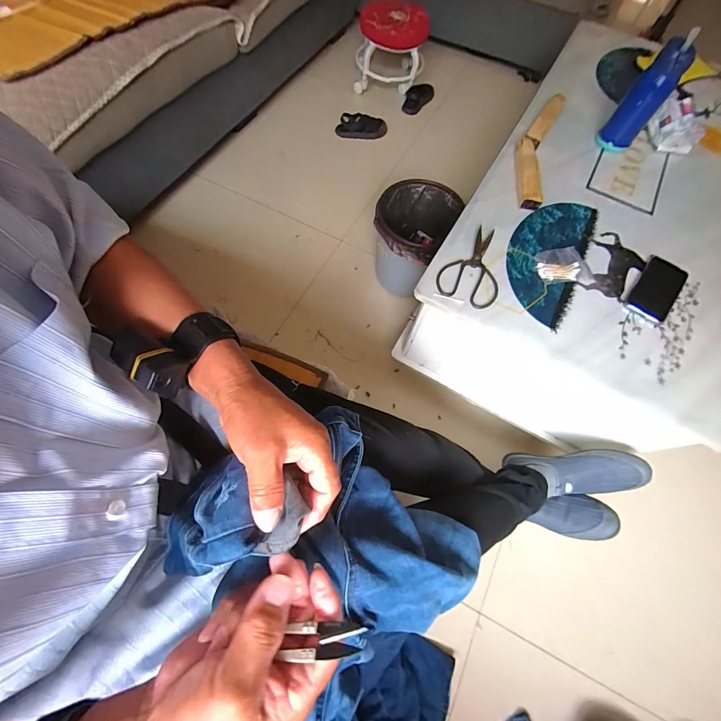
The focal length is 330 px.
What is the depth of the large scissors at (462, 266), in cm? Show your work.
Edge pixels: (480, 225), (480, 309)
Actual size across the view ~ 16.9 cm
Size in pixels = 309 - 225 = 84 px
Depth = focal length * actual size / size in pixels = 330 * 16.9 / 84 = 66.4 cm
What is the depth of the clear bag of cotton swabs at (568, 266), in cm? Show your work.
Edge pixels: (535, 269), (593, 274)
Actual size across the view ~ 11.7 cm
Size in pixels = sqrt((593 - 535)**2 + (274 - 269)**2) = 58 px
Depth = focal length * actual size / size in pixels = 330 * 11.7 / 58 = 66.6 cm
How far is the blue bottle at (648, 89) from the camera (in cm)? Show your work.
Edge pixels: (699, 28), (603, 149)
Actual size across the view ~ 35.8 cm
Size in pixels = sqrt((699 - 603)**2 + (149 - 28)**2) = 154 px
Depth = focal length * actual size / size in pixels = 330 * 35.8 / 154 = 76.7 cm
